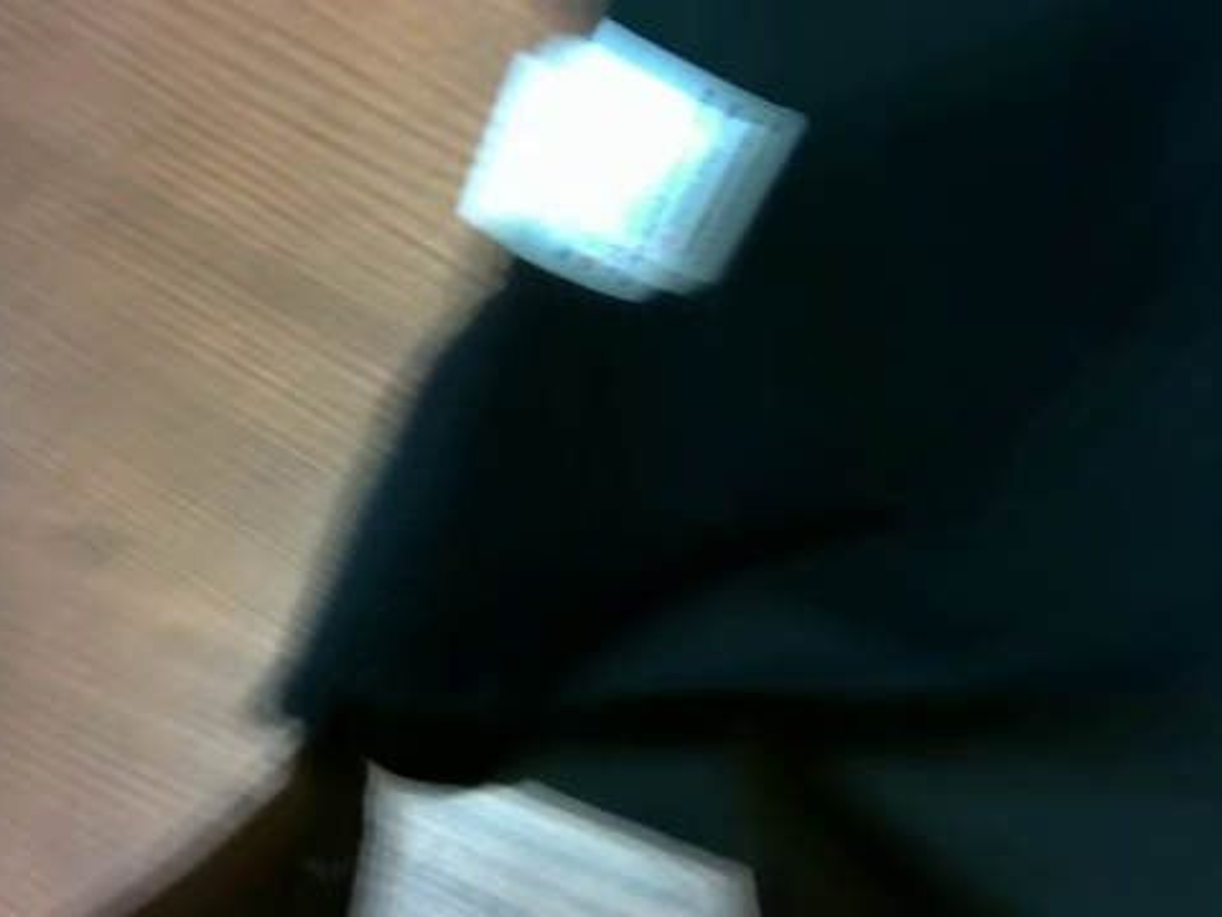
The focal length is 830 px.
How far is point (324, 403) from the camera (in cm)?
19.9
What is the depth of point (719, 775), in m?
0.187
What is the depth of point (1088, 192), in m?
0.153
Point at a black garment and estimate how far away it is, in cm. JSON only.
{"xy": [907, 510], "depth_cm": 17.5}
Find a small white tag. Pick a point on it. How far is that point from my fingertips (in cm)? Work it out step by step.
Where the fingertips would meet: at (551, 758), depth ~ 9.5 cm
Small white tag: at (630, 161), depth ~ 16.6 cm
Forward = object depth - fingertip depth = 16.6 - 9.5 = 7.1 cm
Right of the fingertips ~ 1.6 cm
Down from the fingertips ~ -9.4 cm
Total distance = sqrt(forward**2 + right**2 + down**2) = sqrt(7.1**2 + 1.6**2 + (-9.4)**2) = 11.9 cm
